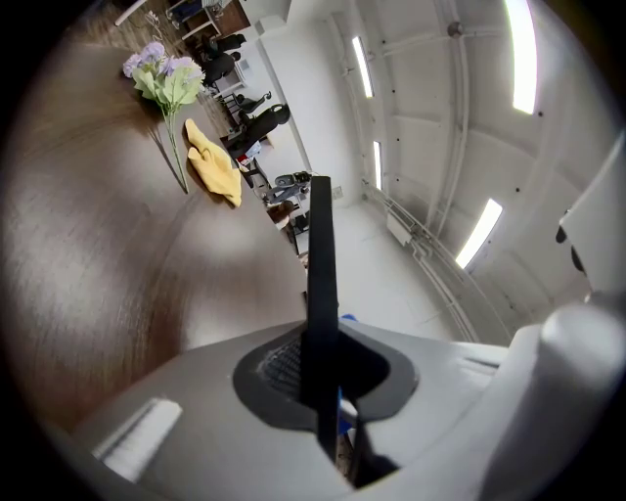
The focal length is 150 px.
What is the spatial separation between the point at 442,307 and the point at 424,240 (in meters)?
1.56

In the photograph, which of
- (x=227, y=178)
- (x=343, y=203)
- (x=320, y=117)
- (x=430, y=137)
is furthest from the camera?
(x=343, y=203)

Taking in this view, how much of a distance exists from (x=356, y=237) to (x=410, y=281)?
6.149ft

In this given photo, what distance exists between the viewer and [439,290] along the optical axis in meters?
2.33

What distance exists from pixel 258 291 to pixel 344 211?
16.353ft

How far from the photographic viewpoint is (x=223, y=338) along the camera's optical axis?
18.1 cm

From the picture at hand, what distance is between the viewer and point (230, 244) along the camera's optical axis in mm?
304

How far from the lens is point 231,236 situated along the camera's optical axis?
318 mm

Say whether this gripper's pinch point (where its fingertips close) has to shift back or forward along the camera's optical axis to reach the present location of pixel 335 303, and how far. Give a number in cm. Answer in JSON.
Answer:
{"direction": "back", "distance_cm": 2.6}

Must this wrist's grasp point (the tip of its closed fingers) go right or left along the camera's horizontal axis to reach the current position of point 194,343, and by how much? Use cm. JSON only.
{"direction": "left", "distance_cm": 15.7}

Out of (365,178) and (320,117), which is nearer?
(320,117)

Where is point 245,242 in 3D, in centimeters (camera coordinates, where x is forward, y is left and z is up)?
(37.8, 19.0, 1.6)

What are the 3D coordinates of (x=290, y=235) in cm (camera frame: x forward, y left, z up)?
(446.4, 76.5, 39.7)

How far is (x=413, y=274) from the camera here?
10.152 feet

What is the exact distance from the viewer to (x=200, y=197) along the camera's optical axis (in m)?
0.24

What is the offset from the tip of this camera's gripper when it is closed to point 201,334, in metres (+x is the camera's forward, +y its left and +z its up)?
(0.038, 0.159, -0.060)

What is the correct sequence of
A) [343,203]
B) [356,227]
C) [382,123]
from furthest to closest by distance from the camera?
[343,203]
[356,227]
[382,123]

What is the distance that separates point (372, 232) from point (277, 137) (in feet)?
12.09

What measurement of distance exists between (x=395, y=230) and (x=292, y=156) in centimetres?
343.0

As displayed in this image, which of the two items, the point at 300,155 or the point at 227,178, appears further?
the point at 300,155

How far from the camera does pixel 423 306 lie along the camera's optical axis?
2.60 metres

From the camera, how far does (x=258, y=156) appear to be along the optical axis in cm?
337.5

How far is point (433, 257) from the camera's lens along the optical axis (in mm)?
2836

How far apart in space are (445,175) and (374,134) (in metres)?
2.27

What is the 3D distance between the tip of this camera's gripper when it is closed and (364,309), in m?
3.23

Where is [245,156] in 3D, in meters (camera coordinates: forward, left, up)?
(1.269, 0.720, 0.937)
